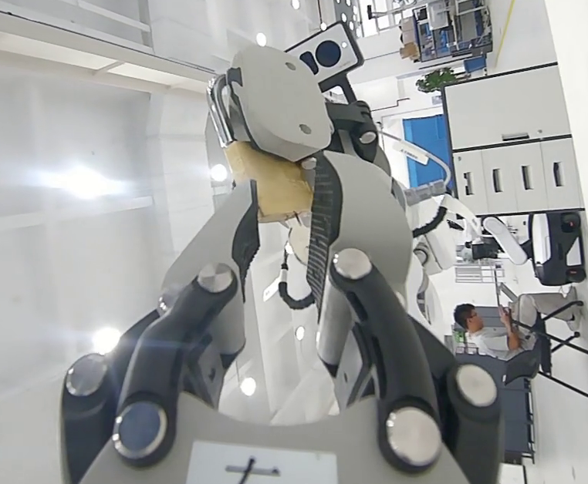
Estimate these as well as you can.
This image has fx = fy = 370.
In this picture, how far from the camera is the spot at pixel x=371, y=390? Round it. 8 cm
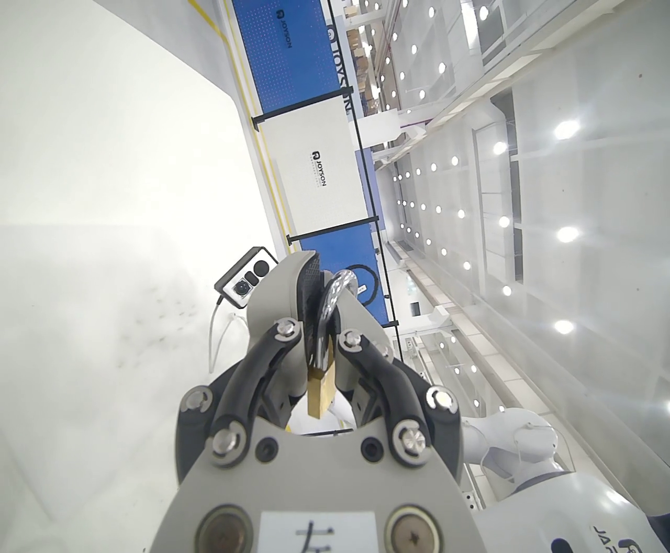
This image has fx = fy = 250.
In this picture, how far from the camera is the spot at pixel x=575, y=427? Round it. 378 cm
